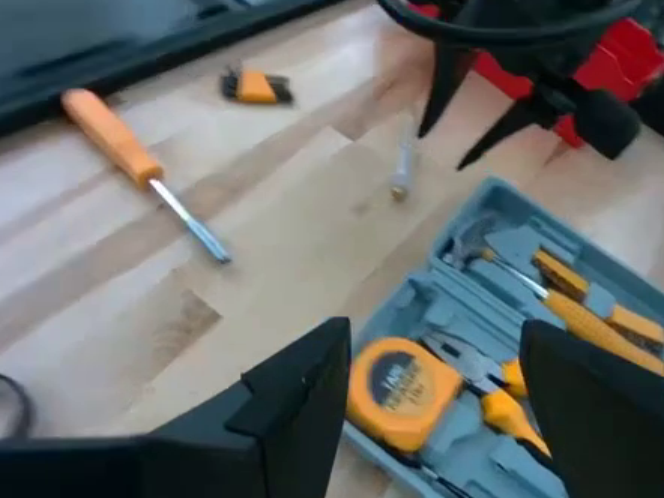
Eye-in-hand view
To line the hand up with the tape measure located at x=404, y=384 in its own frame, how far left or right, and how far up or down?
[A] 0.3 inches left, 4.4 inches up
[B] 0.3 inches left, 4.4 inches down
B
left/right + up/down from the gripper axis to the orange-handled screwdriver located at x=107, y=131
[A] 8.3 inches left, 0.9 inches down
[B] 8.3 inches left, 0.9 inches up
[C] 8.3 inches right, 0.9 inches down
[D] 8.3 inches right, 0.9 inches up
B
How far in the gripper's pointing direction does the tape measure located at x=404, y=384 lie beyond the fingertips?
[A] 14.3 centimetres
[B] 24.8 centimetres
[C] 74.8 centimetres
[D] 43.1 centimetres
A
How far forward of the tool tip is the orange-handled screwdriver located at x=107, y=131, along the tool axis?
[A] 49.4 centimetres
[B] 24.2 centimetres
B
